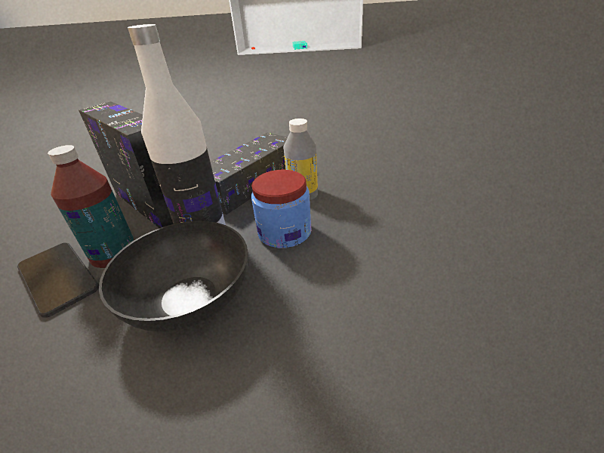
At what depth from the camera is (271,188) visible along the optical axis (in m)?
0.486

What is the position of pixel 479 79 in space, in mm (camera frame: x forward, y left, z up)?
(1198, -618, 513)

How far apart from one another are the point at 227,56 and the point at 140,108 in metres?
0.880

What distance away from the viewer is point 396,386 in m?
0.343

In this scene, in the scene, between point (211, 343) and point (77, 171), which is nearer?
point (211, 343)

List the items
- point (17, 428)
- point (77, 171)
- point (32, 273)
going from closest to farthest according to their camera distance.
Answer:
point (17, 428), point (77, 171), point (32, 273)

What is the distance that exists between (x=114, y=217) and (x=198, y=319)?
0.230 meters

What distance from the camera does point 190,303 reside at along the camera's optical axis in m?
0.443

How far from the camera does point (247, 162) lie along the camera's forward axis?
625 millimetres

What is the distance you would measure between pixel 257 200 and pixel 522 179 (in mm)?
505

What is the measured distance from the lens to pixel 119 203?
0.668 meters

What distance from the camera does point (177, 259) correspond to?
0.492 meters

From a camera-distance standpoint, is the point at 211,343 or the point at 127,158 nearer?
the point at 211,343

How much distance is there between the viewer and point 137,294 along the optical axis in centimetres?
44.3

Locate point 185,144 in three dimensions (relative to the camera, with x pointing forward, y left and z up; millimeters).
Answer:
(437, 148, 104)

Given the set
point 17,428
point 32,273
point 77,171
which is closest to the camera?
point 17,428

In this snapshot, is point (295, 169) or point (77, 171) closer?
point (77, 171)

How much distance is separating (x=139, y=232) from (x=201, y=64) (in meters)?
1.434

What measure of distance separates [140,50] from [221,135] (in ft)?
1.773

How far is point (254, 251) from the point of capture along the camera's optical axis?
0.525 metres

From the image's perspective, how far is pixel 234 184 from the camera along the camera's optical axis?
60.3cm

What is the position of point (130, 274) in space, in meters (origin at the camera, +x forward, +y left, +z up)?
(0.450, 0.225, -0.063)

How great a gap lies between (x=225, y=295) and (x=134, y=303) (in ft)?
0.449
